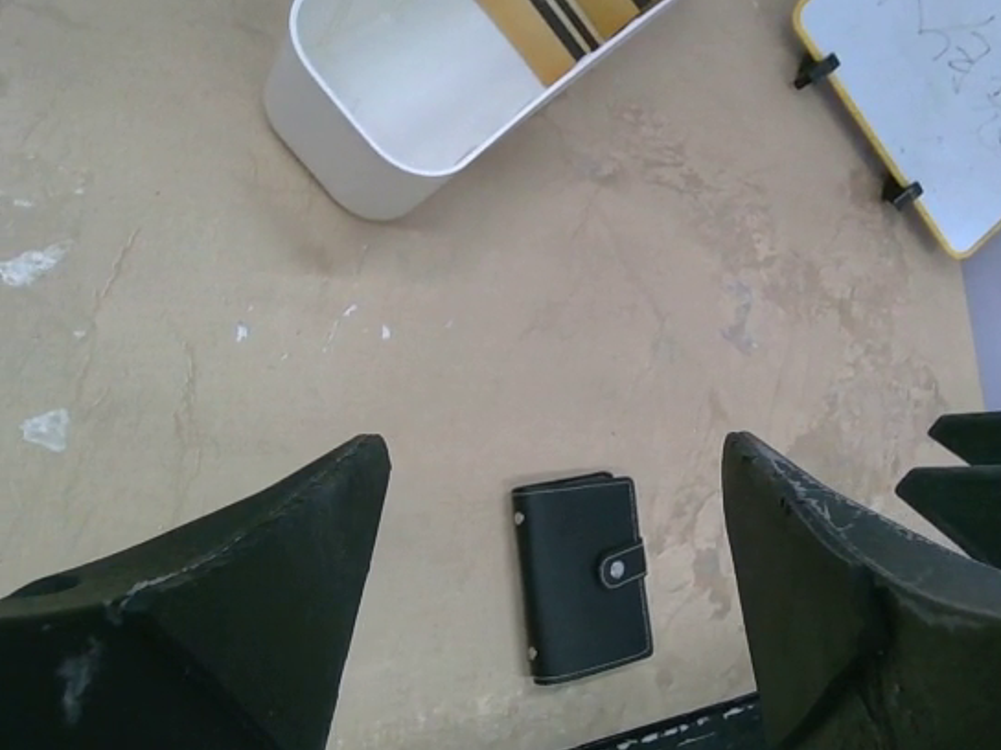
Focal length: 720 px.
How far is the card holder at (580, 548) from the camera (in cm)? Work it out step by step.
Actual span ≈ 10.7 cm
Opposite edges: (573, 479), (595, 672)
Apparent span = √((595 - 573)² + (672 - 479)²) = 194 px
Distance from the camera = focal length × actual span / apparent span = 720 × 10.7 / 194 = 39.7 cm
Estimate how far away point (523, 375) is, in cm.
42.9
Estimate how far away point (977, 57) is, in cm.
66.2
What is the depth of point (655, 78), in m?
0.545
